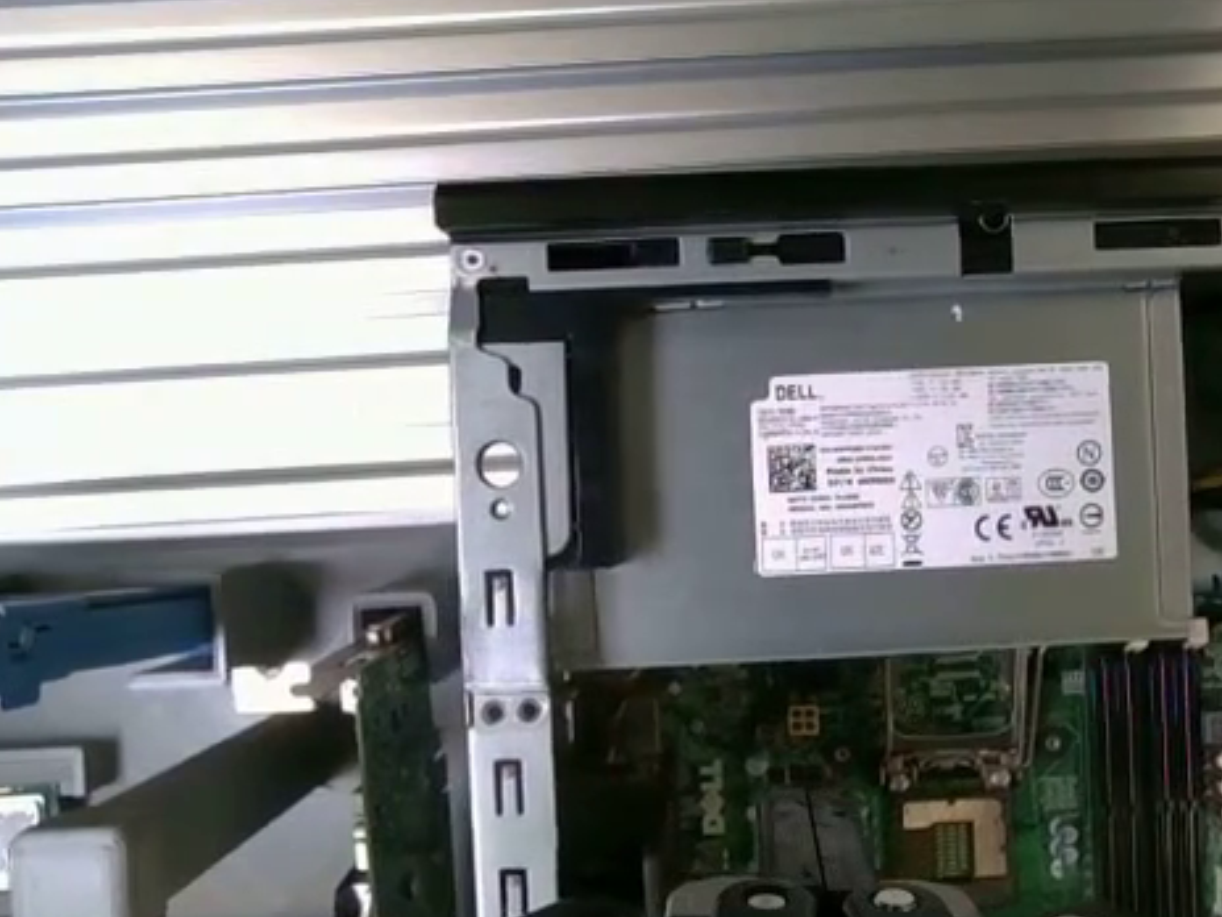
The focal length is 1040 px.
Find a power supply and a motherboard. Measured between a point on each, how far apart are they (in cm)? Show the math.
Power supply: at (888, 494), depth ≈ 22.3 cm
Motherboard: at (757, 757), depth ≈ 35.9 cm
Difference in the image plane ≈ 9.3 cm
Depth difference = 35.9 - 22.3 = 13.6 cm
Total distance = sqrt(difference in the image plane^2 + depth difference^2) = sqrt(9.3^2 + 13.6^2) = 16.5 cm
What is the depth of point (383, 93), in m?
0.38
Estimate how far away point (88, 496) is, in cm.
37.7
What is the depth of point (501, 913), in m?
0.21
